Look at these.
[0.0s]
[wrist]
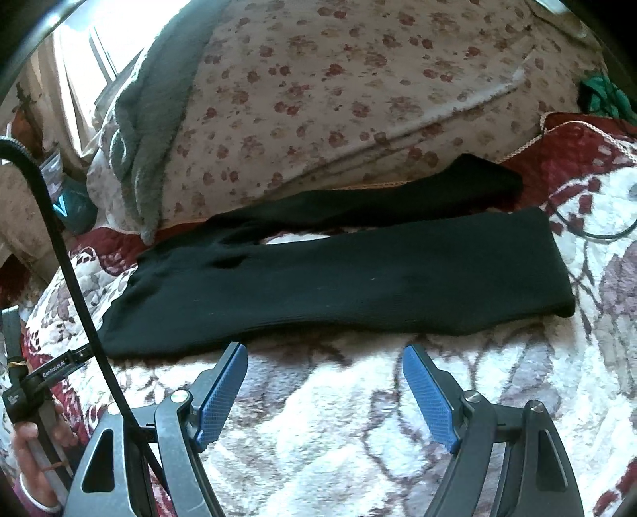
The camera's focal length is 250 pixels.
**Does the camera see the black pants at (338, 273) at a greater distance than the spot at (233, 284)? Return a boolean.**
false

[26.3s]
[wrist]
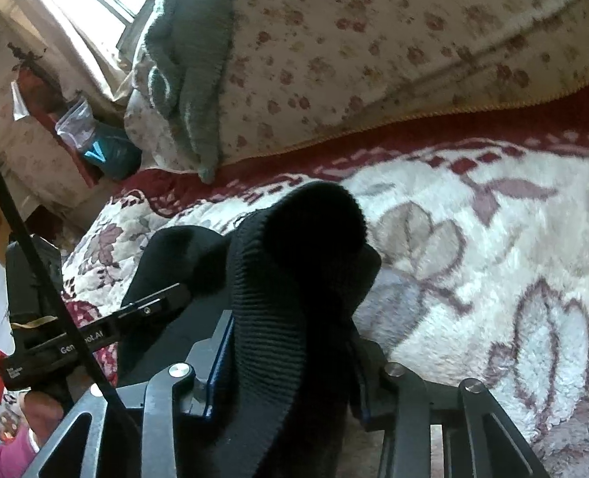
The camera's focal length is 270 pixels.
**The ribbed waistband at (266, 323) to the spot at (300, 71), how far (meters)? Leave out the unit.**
0.421

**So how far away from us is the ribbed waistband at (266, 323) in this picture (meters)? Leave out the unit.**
0.079

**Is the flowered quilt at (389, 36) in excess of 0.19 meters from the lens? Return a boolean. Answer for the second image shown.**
true

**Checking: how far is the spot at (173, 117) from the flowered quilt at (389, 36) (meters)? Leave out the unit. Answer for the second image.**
0.547

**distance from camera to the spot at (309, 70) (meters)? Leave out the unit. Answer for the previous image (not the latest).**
0.303

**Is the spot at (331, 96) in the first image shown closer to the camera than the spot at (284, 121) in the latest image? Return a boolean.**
true

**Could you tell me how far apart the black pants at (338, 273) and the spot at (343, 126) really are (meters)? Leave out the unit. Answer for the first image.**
0.257

